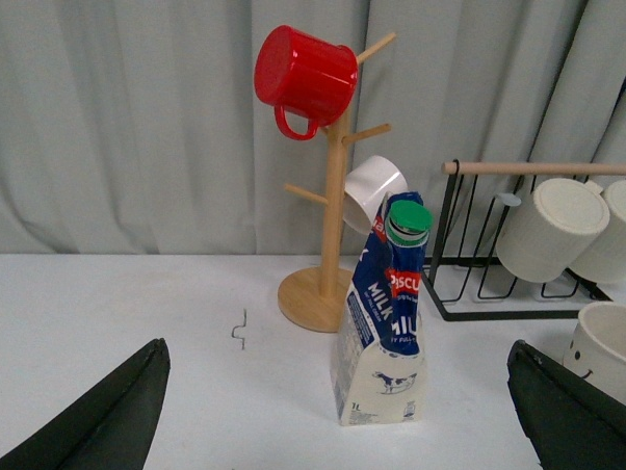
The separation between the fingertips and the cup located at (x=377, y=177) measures 38.8 centimeters.
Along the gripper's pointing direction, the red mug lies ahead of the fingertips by 29.8 centimeters.
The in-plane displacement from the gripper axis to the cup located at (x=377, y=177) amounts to 8.6 centimeters right and 8.6 centimeters down.
